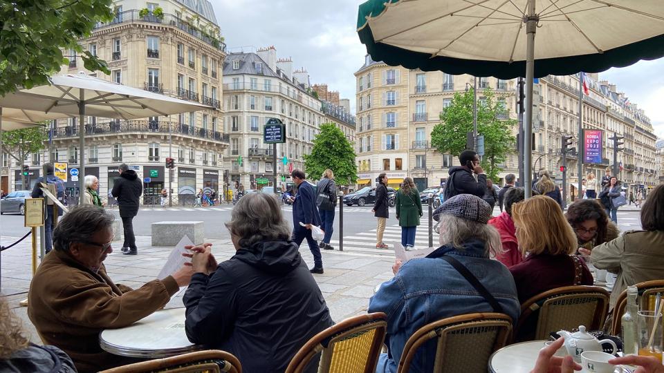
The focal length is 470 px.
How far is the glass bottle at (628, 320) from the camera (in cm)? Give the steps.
Edge pixels: (630, 286), (629, 354)
Real size ≈ 26.3 cm
Apparent size = √((630 − 629)² + (354 − 286)²) = 68 px
Depth = focal length × real size / apparent size = 470 × 26.3 / 68 = 181.8 cm
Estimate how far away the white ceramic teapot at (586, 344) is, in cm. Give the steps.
Edge pixels: (566, 354), (616, 344)
Real size ≈ 18.0 cm
Apparent size = √((616 − 566)² + (354 − 344)²) = 51 px
Depth = focal length × real size / apparent size = 470 × 18.0 / 51 = 165.9 cm
